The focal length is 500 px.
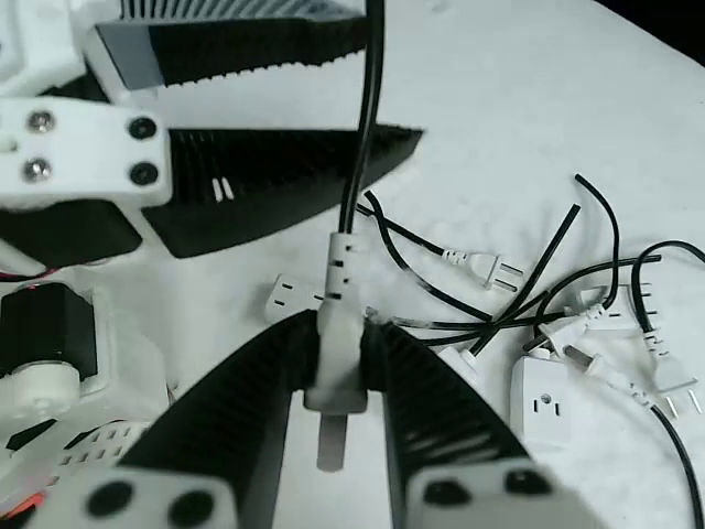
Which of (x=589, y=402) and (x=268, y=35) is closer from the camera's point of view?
(x=268, y=35)

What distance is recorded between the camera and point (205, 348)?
30.4cm

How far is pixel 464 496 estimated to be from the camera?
74mm

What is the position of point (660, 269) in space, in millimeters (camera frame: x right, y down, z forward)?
(200, 3, 337)

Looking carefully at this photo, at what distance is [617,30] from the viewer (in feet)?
1.467

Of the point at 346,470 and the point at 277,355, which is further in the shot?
the point at 346,470

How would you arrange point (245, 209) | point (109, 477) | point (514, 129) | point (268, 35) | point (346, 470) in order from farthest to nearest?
1. point (514, 129)
2. point (346, 470)
3. point (268, 35)
4. point (245, 209)
5. point (109, 477)

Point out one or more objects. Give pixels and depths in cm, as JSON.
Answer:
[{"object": "white plug", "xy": [336, 369], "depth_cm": 12.2}, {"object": "small socket", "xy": [289, 295], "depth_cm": 32.0}, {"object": "outlet block", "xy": [548, 402], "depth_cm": 27.7}]

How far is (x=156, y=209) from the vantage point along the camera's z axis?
10.2 cm

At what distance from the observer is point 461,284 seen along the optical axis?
1.077 feet

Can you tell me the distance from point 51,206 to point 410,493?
8.7 cm

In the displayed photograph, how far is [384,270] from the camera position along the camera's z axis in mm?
331

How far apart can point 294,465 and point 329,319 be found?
0.595 feet

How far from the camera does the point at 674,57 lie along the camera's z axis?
0.432 meters

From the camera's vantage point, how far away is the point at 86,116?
9.6cm

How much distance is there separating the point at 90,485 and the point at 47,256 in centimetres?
6.4

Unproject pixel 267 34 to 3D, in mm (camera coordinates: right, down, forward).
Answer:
(-25, -60, 130)

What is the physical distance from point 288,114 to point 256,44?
0.877 feet
